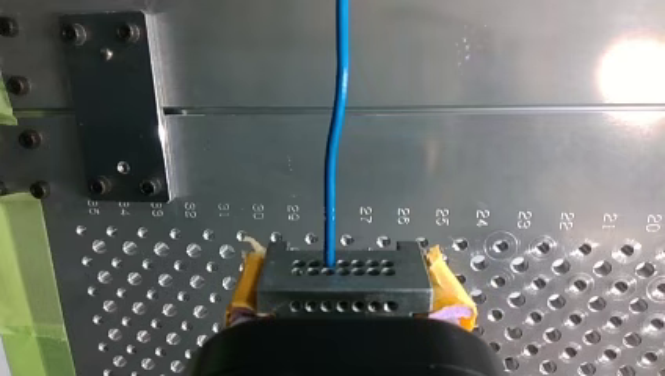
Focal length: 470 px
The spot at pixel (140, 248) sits 0.28 metres from the camera.
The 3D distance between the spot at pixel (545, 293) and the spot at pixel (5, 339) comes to 0.34 metres.
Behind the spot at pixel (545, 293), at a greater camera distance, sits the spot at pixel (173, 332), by 0.05 metres.
